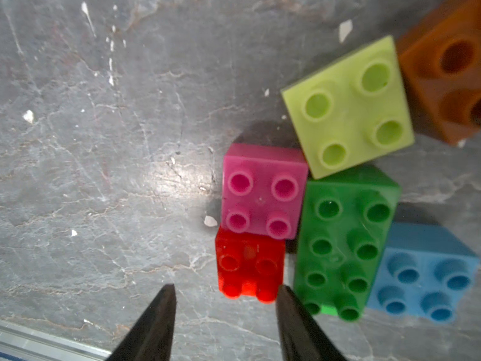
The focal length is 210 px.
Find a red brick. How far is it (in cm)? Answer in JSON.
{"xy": [249, 266], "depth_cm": 9.5}
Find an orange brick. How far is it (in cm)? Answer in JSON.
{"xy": [474, 62], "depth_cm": 5.5}
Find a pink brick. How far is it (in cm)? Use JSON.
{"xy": [262, 190], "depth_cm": 8.1}
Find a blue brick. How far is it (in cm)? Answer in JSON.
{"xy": [424, 272], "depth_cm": 8.1}
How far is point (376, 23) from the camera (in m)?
0.072
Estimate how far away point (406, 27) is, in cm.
7.1
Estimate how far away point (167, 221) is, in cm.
12.2
